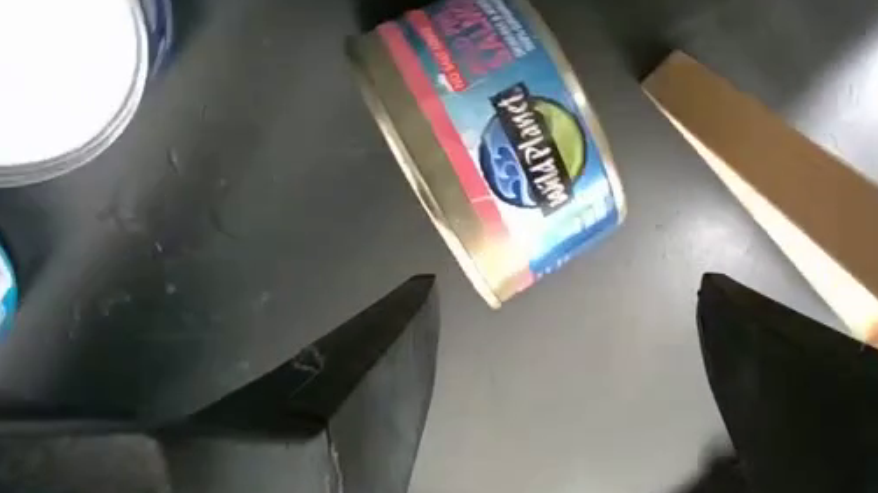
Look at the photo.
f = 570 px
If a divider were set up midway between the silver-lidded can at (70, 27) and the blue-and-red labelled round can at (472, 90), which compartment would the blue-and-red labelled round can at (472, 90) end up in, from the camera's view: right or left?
right

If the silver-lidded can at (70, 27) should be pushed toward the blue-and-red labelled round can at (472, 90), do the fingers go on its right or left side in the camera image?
left

